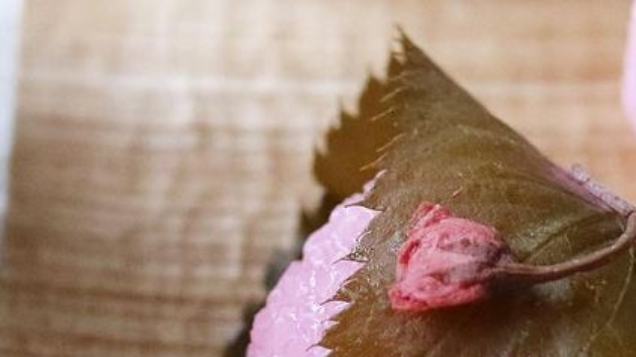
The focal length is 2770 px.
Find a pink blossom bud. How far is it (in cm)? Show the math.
Position in the image: (445, 261)
Edges: (392, 297), (495, 229)
Span in pixels = √((495 - 392)² + (297 - 229)²) = 123 px
True span ≈ 1.2 cm
Distance = focal length · true span / span in pixels = 2770 · 1.2 / 123 = 27.0 cm
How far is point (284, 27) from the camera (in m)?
0.345
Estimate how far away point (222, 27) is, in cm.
34.5
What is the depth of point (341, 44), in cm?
34.3
